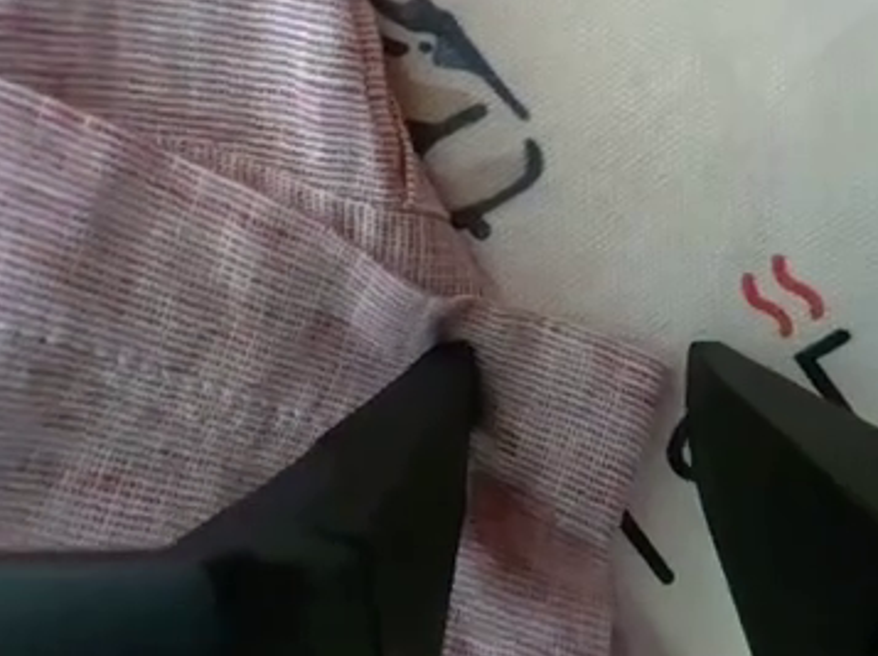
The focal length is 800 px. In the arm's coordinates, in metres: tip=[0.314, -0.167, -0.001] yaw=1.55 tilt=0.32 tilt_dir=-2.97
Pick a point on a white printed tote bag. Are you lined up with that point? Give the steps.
White printed tote bag: at (837, 89)
Where the gripper would land: (569, 399)
Offset right in the image ≈ 0.033 m
Offset up in the image ≈ 0.041 m
Image right, in the arm's axes = (cos(yaw), sin(yaw)) = (cos(1.55), sin(1.55)) = (0.021, 1.000)
Image up, in the arm's axes = (-sin(yaw), cos(yaw)) = (-1.000, 0.021)
Move = offset right × image right + offset up × image up = 0.033 × (0.021, 1.000) + 0.041 × (-1.000, 0.021) = (-0.040, 0.034) m
Target = tip + move = (0.314, -0.167) + (-0.040, 0.034) = (0.274, -0.133) m
Distance to move = √((-0.040)² + 0.034²) = 0.052 m
Lined up (within 0.02 m)? 0.052 ≥ 0.02, so no
